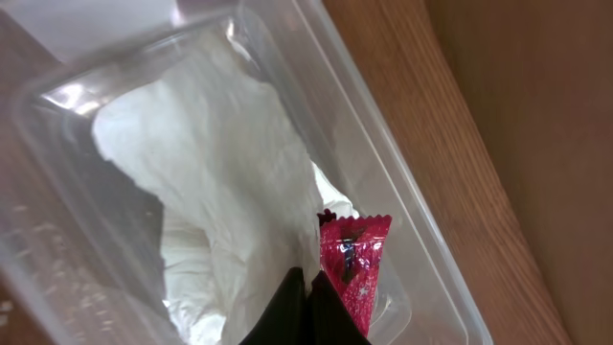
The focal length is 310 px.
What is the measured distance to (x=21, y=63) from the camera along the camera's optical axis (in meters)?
0.217

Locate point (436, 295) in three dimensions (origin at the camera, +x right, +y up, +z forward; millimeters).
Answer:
(132, -125, 319)

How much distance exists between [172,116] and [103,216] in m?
0.097

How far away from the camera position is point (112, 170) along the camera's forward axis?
0.750ft

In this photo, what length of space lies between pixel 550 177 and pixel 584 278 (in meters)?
0.114

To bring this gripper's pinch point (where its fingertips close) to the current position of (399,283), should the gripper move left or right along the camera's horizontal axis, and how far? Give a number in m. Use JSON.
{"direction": "right", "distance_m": 0.089}

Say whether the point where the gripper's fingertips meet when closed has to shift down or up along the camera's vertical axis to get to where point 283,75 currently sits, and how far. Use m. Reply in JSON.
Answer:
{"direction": "up", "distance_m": 0.120}

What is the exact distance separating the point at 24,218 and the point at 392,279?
0.297 metres

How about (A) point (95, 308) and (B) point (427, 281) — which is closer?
(A) point (95, 308)

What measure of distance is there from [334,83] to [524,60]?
0.557 feet

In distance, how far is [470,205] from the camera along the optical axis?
0.336 m

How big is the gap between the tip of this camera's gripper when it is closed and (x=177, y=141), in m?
0.144

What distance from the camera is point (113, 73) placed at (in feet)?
0.760

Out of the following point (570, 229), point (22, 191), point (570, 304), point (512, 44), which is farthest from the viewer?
point (570, 304)

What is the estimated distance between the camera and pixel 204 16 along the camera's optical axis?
24.3cm

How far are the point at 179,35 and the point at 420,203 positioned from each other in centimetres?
26.6

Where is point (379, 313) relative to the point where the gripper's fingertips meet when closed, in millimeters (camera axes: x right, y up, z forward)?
(68, -97, 194)

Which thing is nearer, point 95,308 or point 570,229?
point 95,308

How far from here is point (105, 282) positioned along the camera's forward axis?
22.7cm

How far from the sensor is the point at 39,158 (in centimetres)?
21.7

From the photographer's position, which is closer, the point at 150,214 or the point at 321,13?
the point at 150,214

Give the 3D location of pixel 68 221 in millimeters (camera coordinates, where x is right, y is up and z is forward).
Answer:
(-172, -34, 222)

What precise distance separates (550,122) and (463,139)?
7.9cm

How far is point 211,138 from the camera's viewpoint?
199 millimetres

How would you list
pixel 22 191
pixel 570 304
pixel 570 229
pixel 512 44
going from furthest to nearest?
pixel 570 304 > pixel 570 229 > pixel 512 44 > pixel 22 191

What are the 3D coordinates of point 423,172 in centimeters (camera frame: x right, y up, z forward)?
(11.9, 0.2, 31.9)

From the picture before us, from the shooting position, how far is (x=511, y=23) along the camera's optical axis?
0.894 ft
